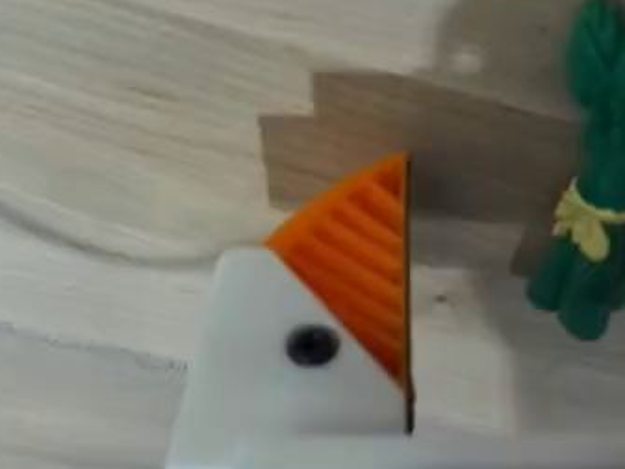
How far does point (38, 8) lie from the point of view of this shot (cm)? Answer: 18.3 centimeters
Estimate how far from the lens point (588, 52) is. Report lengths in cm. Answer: 15.3 centimeters
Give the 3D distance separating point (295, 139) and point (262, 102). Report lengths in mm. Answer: 14 millimeters
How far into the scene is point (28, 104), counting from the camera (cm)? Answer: 19.8 centimeters
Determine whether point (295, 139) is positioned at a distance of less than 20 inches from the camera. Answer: yes
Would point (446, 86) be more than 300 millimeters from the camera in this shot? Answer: no
